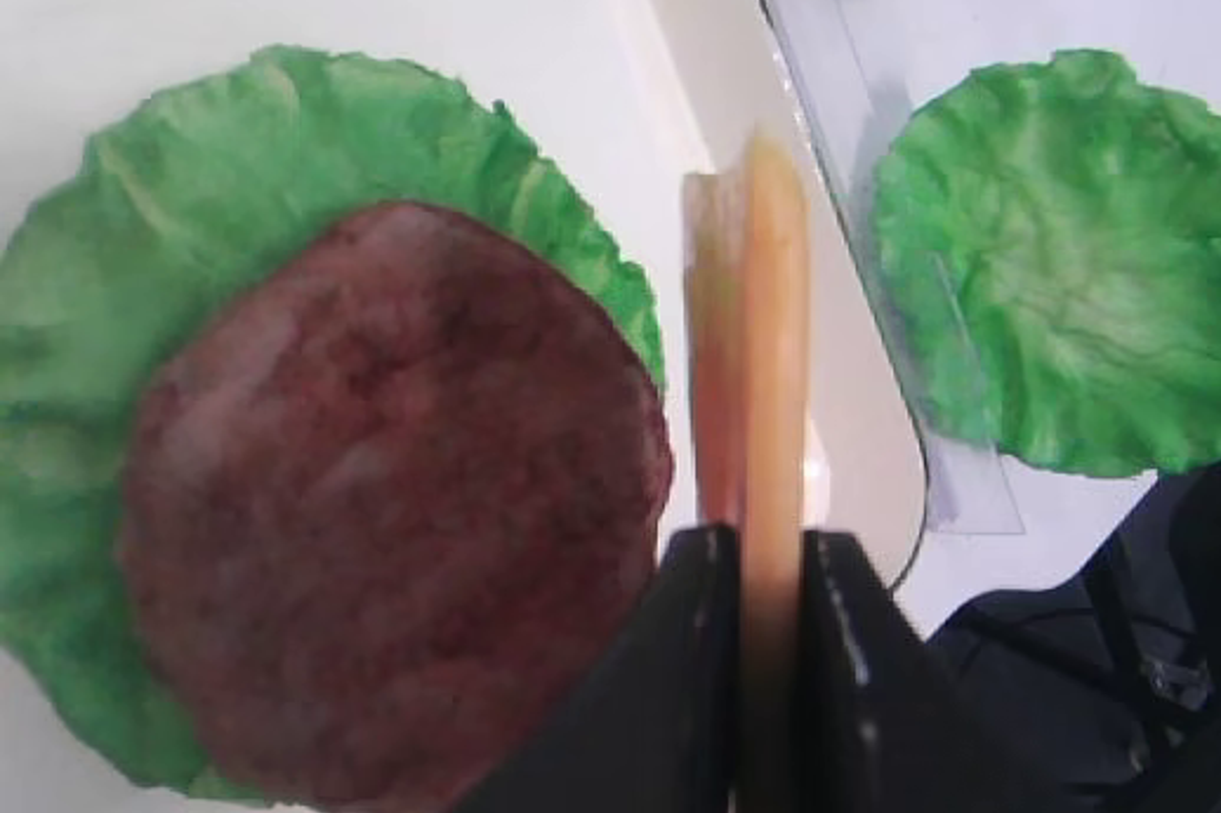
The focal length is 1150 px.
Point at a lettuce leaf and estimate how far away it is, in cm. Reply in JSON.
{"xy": [1101, 250], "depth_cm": 29.3}
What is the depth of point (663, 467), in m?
0.207
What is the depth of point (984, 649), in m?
1.360
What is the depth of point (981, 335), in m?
0.319
